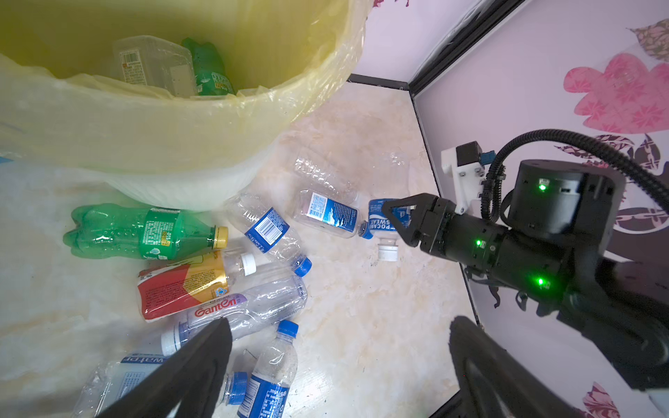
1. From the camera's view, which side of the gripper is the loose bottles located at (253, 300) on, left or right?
left
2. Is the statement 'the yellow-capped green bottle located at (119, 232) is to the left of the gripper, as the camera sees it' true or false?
true
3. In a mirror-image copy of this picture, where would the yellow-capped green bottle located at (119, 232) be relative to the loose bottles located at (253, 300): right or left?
right
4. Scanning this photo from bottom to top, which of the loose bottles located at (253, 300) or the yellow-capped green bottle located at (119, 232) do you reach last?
the yellow-capped green bottle
